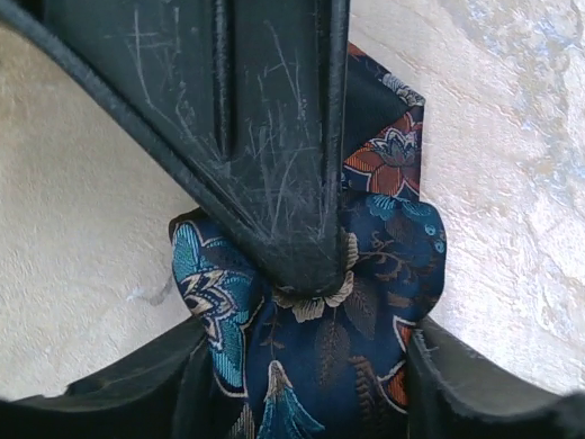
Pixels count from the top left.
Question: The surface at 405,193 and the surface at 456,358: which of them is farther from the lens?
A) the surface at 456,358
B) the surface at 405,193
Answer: B

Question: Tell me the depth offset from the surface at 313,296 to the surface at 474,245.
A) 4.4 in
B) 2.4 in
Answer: B

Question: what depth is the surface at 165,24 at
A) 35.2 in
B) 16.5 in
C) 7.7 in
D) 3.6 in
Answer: D

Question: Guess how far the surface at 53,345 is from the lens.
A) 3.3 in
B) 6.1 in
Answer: B

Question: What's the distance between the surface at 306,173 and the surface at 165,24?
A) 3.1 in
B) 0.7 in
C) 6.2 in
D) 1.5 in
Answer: D

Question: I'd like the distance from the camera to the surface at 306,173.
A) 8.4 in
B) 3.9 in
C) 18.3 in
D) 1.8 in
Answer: B

